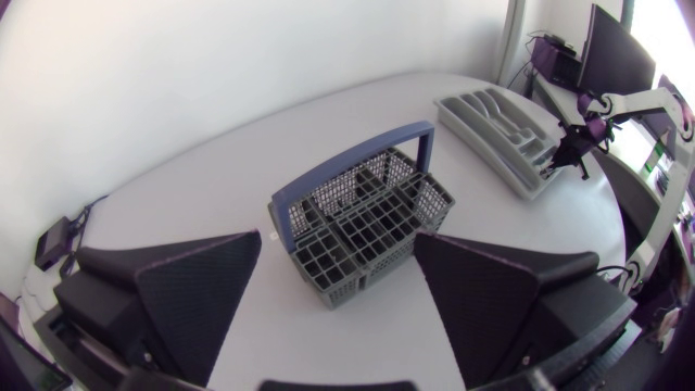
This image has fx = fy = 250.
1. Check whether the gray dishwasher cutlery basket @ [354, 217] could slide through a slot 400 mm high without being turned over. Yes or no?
Yes
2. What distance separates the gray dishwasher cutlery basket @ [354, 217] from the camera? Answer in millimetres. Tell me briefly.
Around 305 mm.
